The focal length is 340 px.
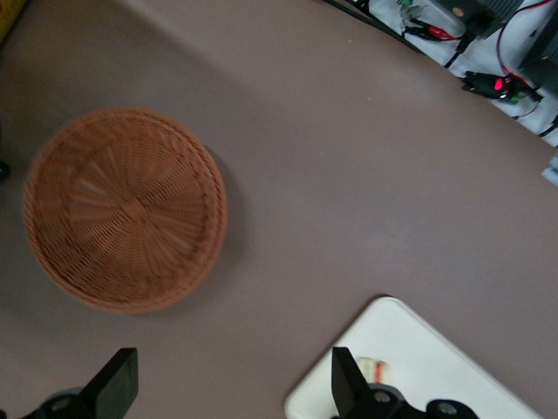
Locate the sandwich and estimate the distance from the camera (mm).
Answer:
(377, 371), 542 mm

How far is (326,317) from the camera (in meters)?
0.539

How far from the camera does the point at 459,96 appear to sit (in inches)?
20.59

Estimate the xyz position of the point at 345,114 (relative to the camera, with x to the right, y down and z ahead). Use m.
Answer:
(0.100, -0.154, 0.524)

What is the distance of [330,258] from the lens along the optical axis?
53.4 cm

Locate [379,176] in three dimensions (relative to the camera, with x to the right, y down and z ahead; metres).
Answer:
(0.154, -0.058, 0.528)

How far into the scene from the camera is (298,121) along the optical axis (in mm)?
524

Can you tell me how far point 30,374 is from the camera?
541 millimetres

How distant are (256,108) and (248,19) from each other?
13.6 cm

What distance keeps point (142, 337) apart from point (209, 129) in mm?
346

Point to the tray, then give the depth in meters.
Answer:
(409,350), 0.541 meters

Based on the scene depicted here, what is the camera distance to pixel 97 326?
0.537 metres

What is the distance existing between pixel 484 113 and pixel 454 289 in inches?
11.00

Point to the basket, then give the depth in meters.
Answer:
(127, 209), 0.510 meters

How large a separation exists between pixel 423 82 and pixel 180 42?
380mm

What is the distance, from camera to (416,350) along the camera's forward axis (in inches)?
21.30

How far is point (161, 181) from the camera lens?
50.7 centimetres
